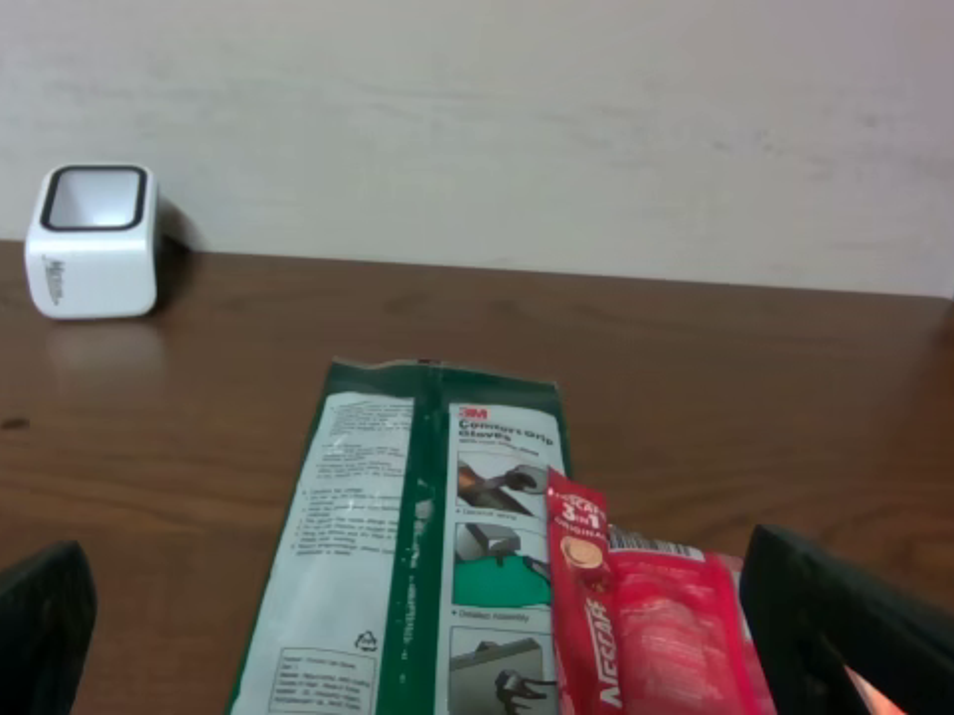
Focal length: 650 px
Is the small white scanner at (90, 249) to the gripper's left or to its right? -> Left
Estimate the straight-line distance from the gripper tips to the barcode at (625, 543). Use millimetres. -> Approx. 217 mm
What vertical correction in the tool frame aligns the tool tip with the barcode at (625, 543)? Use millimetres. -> Down by 122 mm
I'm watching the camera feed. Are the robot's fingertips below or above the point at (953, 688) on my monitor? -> Above
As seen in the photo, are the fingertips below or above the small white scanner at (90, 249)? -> Below
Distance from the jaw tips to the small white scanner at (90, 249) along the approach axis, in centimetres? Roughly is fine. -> Approx. 37 cm
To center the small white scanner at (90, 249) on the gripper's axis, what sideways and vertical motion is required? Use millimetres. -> Left by 227 mm; down by 50 mm
